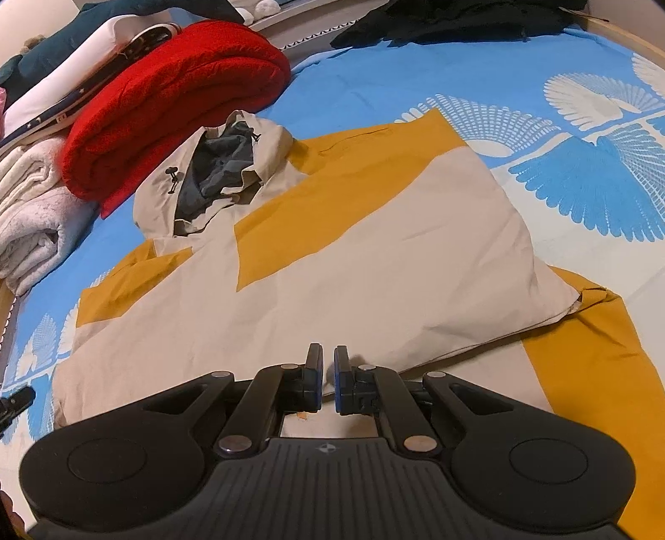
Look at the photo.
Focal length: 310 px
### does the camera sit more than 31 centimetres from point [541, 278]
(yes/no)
No

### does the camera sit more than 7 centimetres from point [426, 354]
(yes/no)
Yes

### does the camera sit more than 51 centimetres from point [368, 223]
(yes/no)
No

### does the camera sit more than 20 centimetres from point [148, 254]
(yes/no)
Yes

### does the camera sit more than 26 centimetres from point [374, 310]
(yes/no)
No

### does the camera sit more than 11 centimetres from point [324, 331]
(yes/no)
Yes

